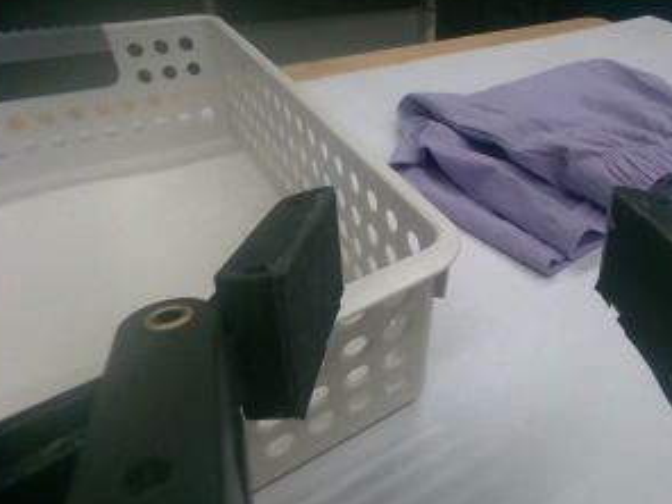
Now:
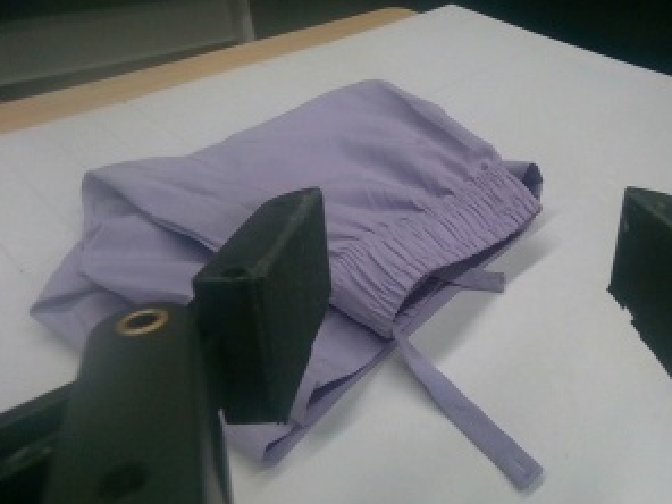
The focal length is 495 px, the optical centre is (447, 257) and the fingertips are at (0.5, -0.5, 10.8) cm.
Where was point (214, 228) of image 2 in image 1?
[506, 132]
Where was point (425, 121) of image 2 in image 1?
[649, 88]
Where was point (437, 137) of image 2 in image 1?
[659, 100]
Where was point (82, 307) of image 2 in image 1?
[413, 173]
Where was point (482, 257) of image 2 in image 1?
out of view
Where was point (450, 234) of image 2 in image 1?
out of view
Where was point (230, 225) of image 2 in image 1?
[517, 131]
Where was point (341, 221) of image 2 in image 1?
[600, 136]
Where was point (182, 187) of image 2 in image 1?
[478, 107]
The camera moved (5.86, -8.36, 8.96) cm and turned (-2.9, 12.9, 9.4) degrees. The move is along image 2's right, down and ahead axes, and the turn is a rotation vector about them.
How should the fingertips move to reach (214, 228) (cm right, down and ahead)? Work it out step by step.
In image 1: (506, 132)
Lens distortion: small
Without the rotation = (506, 132) rotated by (2.9, -12.9, -9.4) degrees = (371, 106)
Disparity in x = 371 − 214 = 157 px
Pixels from centre = 371 − 447 = -76 px
Depth = (focal length × move right − pixels from centre × move ahead) ÷ disparity = (495 × 5.86 − (-76) × 8.96) ÷ 157 = (2900.7 − (-680.96)) ÷ 157 = 3581.66 ÷ 157 = 22.8 cm
Right of the camera = (x − centre x) × depth ÷ focal length = (214 − 447) × 22.8 ÷ 495 = -10.7 cm
Down from the camera = (y − centre y) × depth ÷ focal length = (228 − 257) × 22.8 ÷ 495 = -1.3 cm
From the fingertips = (right, down, depth) − fingertips = (-10.7, -1.3, 22.8) − (0.5, -0.5, 10.8) = (-11.2, -0.8, 12.0) cm
Would closing now pinch that exact spot? no
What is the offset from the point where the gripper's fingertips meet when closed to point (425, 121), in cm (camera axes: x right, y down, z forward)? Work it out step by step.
In image 1: (649, 88)
Lens distortion: small
Without the rotation = (649, 88) rotated by (2.9, -12.9, -9.4) degrees = (501, 49)
Disparity in x = 501 − 425 = 76 px
Pixels from centre = 501 − 447 = 54 px
Depth = (focal length × move right − pixels from centre × move ahead) ÷ disparity = (495 × 5.86 − 54 × 8.96) ÷ 76 = (2900.7 − 483.84) ÷ 76 = 2416.86 ÷ 76 = 31.8 cm
Right of the camera = (x − centre x) × depth ÷ focal length = (425 − 447) × 31.8 ÷ 495 = -1.4 cm
Down from the camera = (y − centre y) × depth ÷ focal length = (121 − 257) × 31.8 ÷ 495 = -8.7 cm
From the fingertips = (right, down, depth) − fingertips = (-1.4, -8.7, 31.8) − (0.5, -0.5, 10.8) = (-1.9, -8.2, 21.0) cm
Would closing now pinch that exact spot? no
